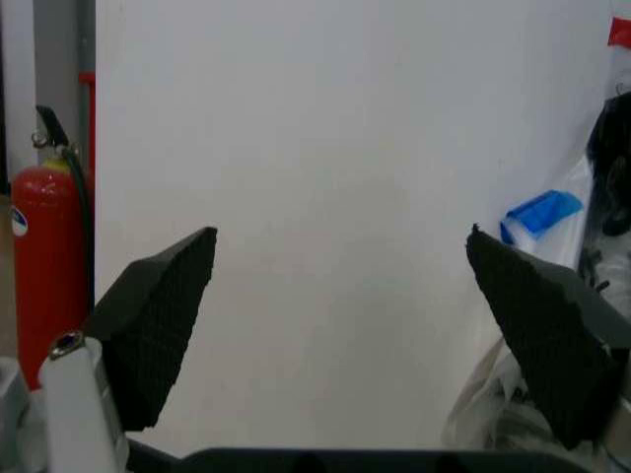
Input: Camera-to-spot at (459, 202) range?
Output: 18.4 inches.
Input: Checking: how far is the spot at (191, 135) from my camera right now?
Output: 20.9 inches.
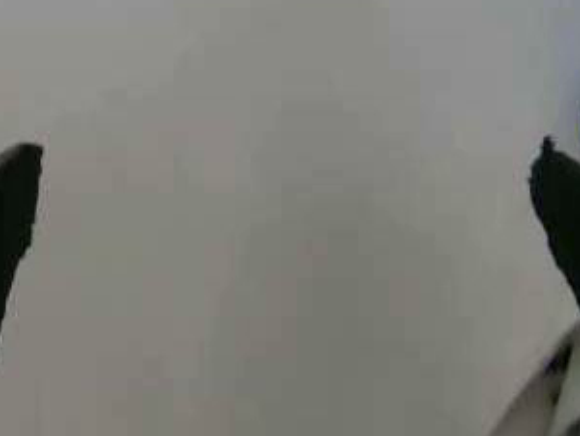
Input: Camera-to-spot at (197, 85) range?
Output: 19.7 inches.
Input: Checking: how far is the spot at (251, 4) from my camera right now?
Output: 19.1 inches.
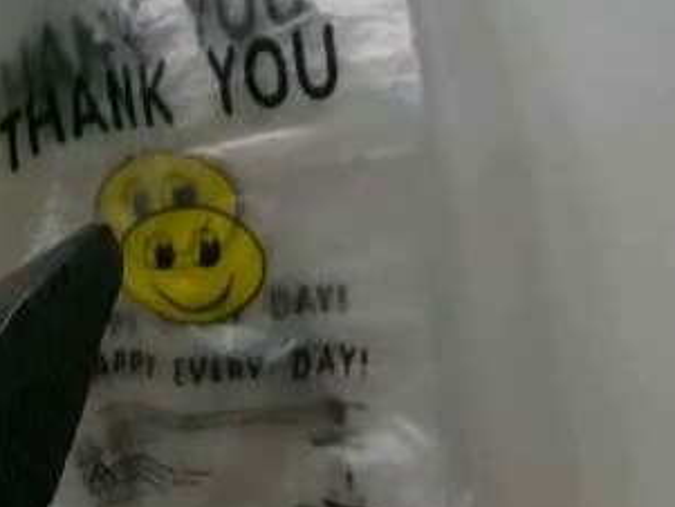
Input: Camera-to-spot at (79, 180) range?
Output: 18.1 inches.
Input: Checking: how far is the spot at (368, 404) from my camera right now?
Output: 17.2 inches.
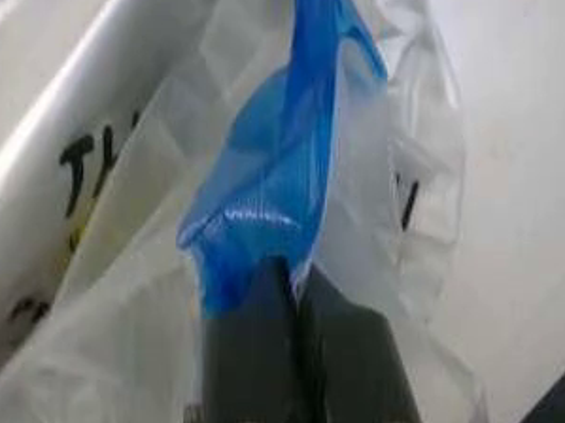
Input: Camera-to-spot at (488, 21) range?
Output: 15.6 inches.
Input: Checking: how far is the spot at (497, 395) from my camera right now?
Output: 25.7 inches.
